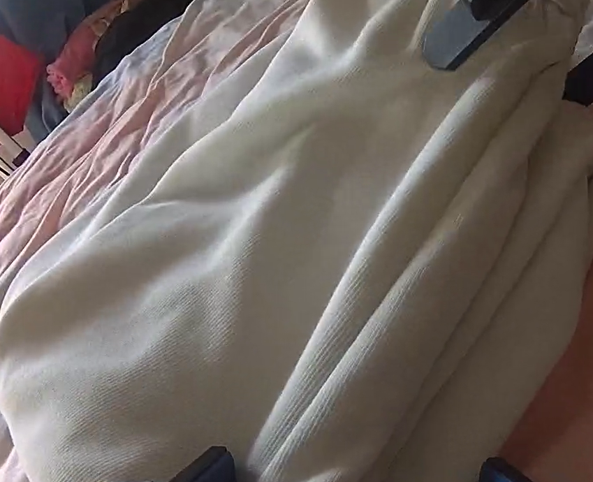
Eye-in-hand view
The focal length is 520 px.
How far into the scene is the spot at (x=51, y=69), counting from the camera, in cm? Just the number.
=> 134.4
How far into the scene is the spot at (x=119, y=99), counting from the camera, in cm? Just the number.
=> 63.6
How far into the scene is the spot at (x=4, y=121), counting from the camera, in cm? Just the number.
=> 121.5
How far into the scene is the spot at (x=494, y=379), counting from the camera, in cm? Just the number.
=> 15.1
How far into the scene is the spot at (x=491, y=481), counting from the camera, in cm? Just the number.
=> 11.8
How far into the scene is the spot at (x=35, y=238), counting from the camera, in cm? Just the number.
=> 50.5
